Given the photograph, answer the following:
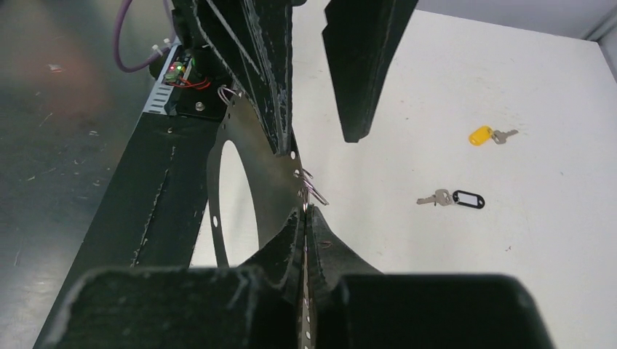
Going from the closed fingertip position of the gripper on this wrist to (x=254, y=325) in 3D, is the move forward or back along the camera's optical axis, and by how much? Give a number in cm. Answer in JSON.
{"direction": "back", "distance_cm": 11.7}

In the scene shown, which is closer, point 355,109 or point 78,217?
point 355,109

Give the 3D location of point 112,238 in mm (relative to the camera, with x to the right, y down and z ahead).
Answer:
(-236, 73, 374)

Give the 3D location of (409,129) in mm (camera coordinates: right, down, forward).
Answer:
(161, -76, 499)

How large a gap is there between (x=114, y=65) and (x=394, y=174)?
1.529 feet

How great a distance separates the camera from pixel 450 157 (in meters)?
0.485

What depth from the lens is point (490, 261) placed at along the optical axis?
16.46 inches

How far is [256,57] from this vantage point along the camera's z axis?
136 millimetres

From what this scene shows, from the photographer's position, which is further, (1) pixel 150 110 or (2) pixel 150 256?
(1) pixel 150 110

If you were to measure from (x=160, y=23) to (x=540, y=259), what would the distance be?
2.308 ft

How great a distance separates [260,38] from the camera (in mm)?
119

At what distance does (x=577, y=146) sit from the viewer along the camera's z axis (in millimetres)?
531

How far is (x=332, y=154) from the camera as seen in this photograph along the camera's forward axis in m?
0.462

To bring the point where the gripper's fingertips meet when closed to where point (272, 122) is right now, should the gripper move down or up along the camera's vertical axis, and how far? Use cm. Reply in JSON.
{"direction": "up", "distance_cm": 4.3}

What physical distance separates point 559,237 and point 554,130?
0.201 m

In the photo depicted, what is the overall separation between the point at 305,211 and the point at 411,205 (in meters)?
0.338

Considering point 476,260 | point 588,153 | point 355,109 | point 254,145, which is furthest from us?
point 588,153

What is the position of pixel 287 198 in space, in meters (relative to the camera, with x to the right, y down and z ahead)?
(-0.012, 0.011, 0.170)

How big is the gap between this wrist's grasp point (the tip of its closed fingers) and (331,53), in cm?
8.0

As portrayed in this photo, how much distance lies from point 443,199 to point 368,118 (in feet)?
1.109

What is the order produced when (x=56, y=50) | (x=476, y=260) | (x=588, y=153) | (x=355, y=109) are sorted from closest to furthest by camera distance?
1. (x=355, y=109)
2. (x=476, y=260)
3. (x=56, y=50)
4. (x=588, y=153)

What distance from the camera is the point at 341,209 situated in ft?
1.393

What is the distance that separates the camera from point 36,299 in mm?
337

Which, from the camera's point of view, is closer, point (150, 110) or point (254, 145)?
point (254, 145)

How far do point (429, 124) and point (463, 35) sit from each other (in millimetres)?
260

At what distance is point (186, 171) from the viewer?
0.423 m

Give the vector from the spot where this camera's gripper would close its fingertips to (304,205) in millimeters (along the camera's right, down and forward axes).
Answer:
(-1, -4, 3)
